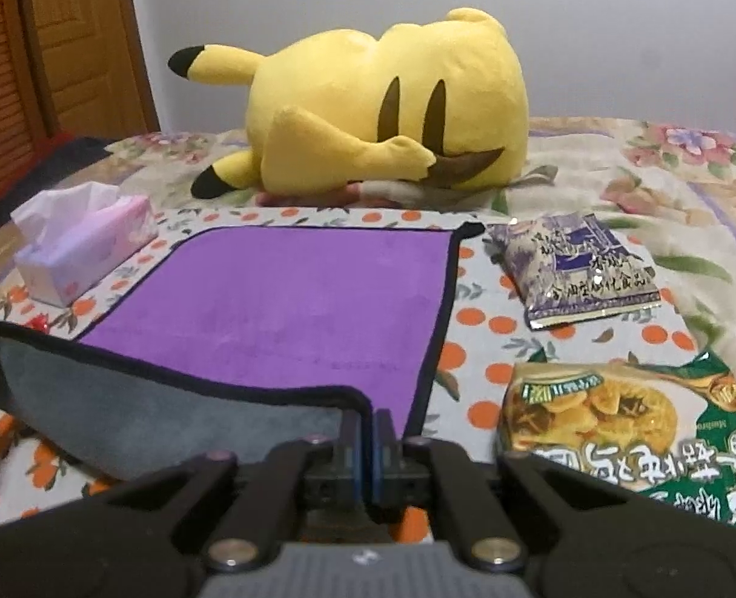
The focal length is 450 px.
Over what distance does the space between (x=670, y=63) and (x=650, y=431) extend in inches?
62.71

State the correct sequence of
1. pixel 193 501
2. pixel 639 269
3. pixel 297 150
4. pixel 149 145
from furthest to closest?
pixel 149 145 → pixel 297 150 → pixel 639 269 → pixel 193 501

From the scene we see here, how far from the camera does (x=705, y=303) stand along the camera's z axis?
31.5 cm

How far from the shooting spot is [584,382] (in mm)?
197

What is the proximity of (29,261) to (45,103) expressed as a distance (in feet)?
2.25

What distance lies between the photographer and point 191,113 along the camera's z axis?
1.79 meters

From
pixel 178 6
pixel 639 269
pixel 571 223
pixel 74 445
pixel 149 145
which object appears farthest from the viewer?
pixel 178 6

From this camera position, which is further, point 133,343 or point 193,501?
point 133,343

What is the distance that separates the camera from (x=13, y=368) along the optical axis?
0.673 feet

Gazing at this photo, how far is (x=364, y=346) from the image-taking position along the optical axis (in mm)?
297

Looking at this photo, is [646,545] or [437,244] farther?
[437,244]

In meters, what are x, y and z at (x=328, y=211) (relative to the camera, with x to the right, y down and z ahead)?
(-0.045, -0.100, 0.502)

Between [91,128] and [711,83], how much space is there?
2.35 meters

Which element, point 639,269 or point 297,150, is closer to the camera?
point 639,269

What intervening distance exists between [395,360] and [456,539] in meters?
0.23

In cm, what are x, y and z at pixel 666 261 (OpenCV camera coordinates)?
(30.0, -4.1, 37.7)

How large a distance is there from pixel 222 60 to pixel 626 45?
135.0 centimetres

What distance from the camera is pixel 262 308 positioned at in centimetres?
34.7

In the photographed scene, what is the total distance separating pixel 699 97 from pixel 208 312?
170.2 cm

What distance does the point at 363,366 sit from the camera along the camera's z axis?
282mm

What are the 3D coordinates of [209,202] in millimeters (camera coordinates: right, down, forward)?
(-241, -149, 645)

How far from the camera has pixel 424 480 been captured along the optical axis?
89 mm

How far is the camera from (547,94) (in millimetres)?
1363
